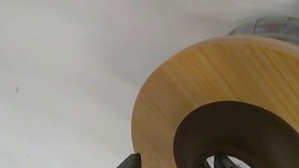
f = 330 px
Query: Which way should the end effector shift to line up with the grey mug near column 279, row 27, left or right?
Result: Right
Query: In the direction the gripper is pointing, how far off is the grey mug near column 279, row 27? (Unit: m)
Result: 0.092 m
